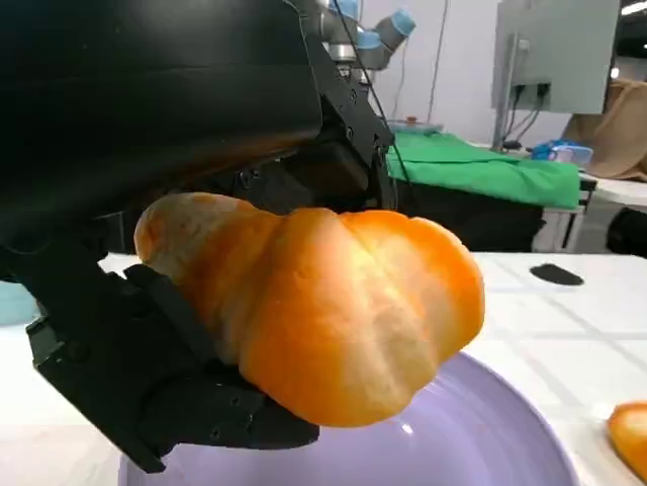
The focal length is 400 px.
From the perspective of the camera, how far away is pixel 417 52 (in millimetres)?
1909

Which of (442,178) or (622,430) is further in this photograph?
(442,178)

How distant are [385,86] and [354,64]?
37.18 inches

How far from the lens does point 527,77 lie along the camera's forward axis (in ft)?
3.91

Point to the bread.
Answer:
(324,305)

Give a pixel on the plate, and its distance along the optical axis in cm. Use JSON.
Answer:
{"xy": [485, 446], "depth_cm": 20.7}

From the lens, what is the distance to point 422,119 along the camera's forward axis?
6.607 feet

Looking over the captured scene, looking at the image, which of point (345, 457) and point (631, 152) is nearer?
point (345, 457)

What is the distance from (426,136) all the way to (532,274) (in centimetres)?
93.6

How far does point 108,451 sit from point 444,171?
0.62 metres

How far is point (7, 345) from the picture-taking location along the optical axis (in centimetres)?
26.9

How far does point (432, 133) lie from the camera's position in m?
1.46

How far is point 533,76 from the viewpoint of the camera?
1165 millimetres

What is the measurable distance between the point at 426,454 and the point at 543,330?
197mm

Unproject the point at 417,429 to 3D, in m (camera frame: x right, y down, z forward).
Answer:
(0.048, 0.102, 0.218)

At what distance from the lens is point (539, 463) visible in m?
0.18

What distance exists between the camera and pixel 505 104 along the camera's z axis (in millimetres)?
1255

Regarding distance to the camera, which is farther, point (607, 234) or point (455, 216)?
point (607, 234)

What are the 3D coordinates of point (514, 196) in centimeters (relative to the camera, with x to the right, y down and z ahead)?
(31.9, -8.2, 68.4)
